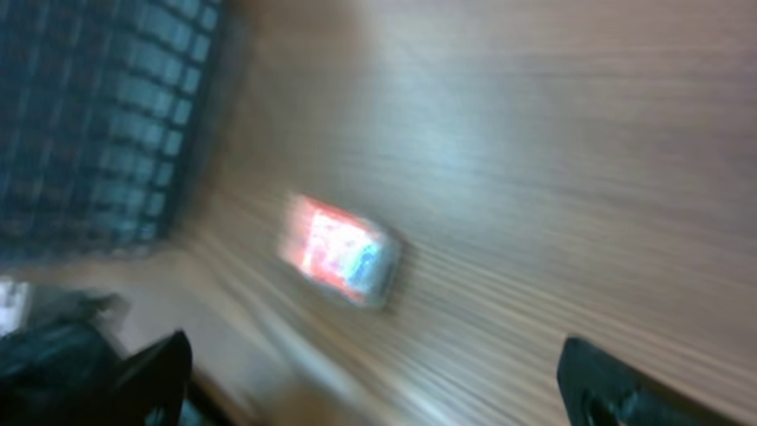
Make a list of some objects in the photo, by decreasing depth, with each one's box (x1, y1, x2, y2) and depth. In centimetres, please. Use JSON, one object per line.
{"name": "black mesh basket", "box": [0, 0, 226, 266], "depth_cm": 36.1}
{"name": "red and white packet", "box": [279, 194, 399, 308], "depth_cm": 27.3}

